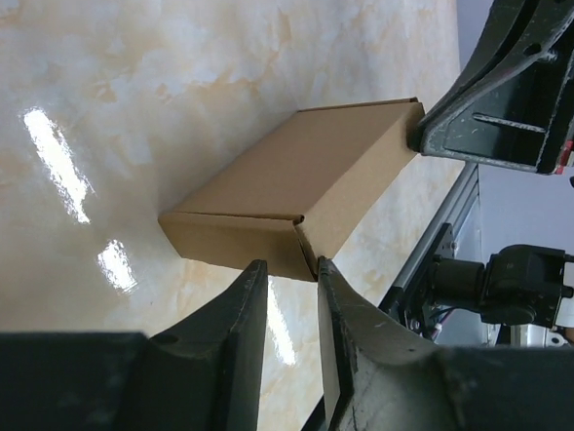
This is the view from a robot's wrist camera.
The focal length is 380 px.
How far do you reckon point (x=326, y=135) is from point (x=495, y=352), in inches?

7.1 in

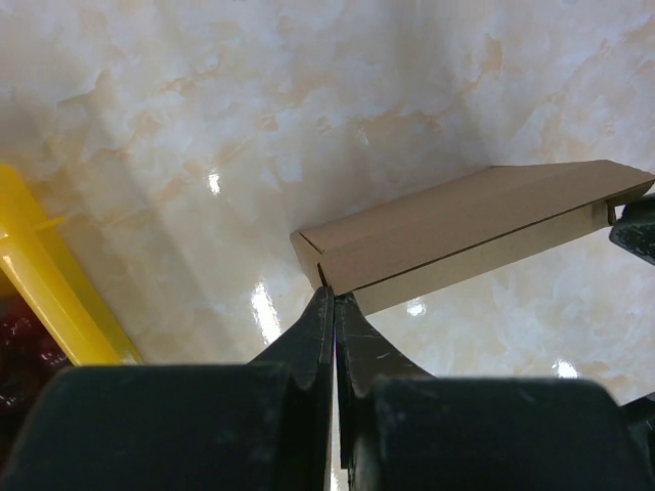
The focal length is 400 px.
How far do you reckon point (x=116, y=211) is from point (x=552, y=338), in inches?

11.5 in

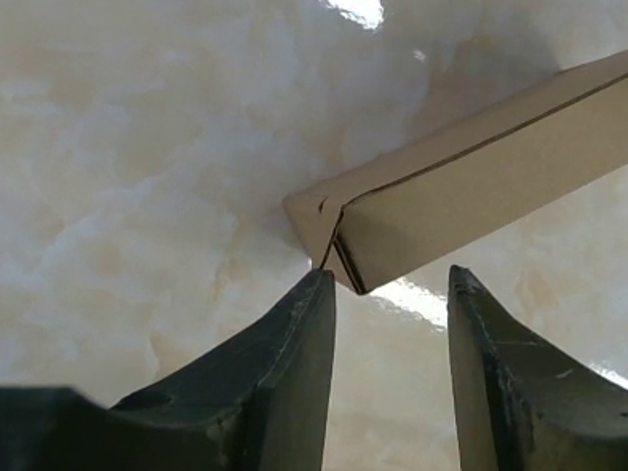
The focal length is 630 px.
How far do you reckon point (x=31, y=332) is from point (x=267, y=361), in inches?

6.6 in

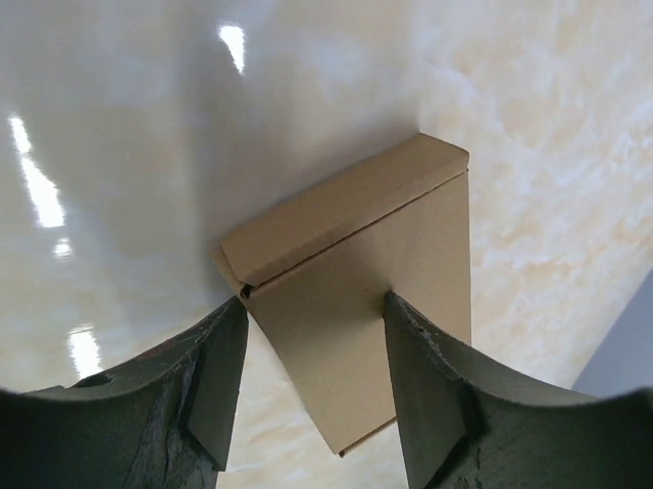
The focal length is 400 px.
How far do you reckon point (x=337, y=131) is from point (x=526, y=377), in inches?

3.6 in

